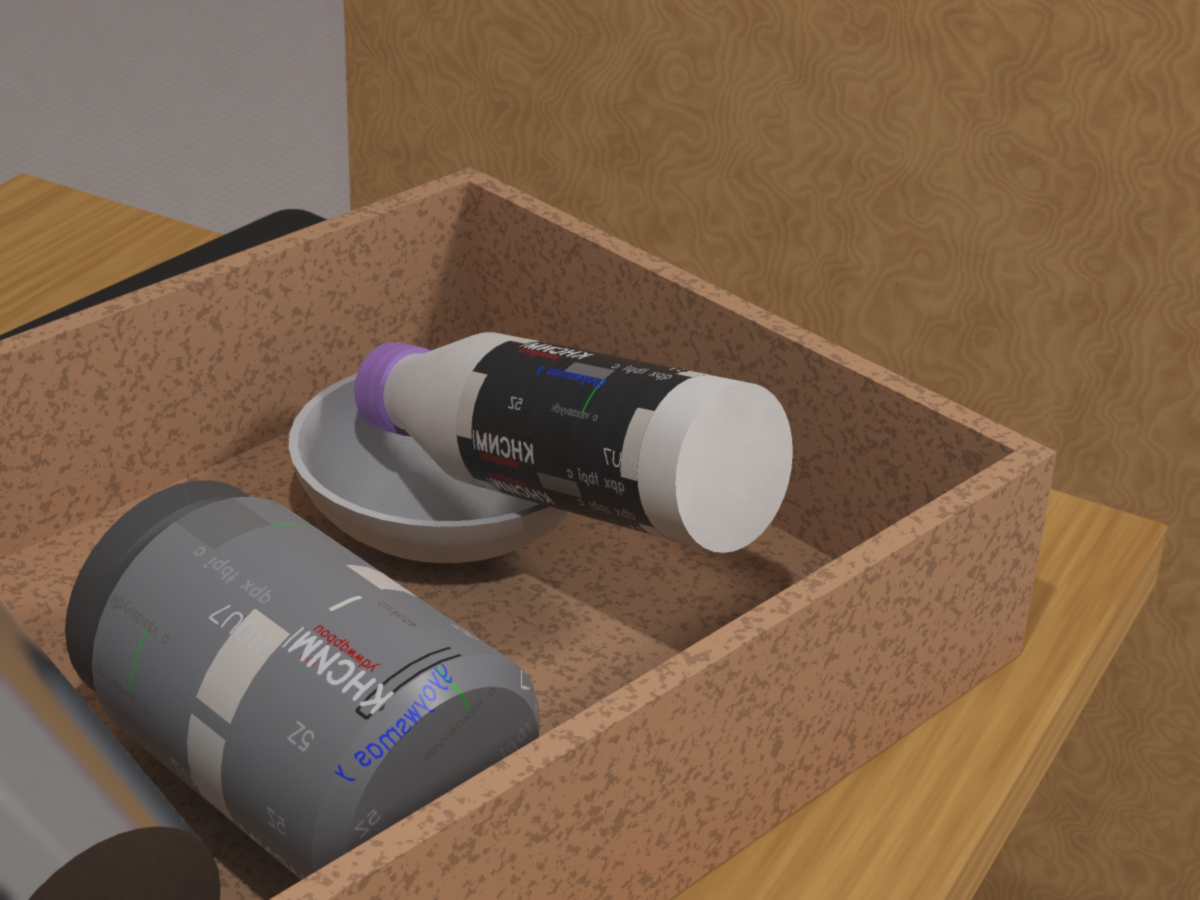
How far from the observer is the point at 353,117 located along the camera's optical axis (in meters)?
1.177

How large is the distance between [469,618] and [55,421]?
0.147 meters

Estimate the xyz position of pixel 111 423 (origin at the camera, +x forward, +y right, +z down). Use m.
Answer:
(0.699, -0.160, -0.009)

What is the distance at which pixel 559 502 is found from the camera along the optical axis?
64.0 cm

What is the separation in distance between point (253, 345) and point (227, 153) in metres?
1.988

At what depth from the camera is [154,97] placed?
2.797 meters

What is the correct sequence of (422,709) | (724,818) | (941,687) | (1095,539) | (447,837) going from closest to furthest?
(447,837)
(422,709)
(724,818)
(941,687)
(1095,539)

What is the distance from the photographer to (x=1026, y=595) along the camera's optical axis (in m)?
0.656

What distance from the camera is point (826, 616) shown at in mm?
572

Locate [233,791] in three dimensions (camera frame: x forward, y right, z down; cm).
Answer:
(54.2, -9.3, 8.7)

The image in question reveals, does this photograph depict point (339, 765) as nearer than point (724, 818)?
Yes

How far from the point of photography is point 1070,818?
1.155 meters

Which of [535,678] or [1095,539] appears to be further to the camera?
[1095,539]

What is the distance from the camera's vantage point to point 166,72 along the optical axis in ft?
9.412

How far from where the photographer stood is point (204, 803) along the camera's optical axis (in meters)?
0.595

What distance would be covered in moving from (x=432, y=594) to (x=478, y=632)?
0.025m

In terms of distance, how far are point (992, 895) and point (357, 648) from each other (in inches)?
29.90
